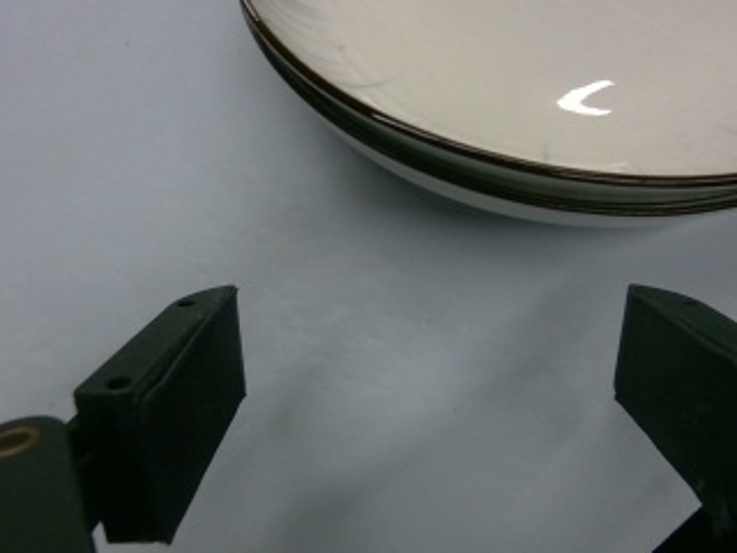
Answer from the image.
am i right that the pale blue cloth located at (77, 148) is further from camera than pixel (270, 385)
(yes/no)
yes

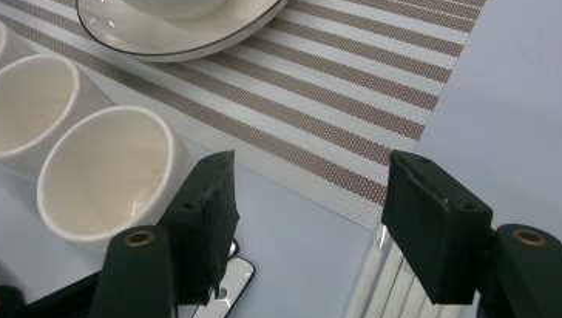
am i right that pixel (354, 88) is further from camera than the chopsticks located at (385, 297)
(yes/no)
yes

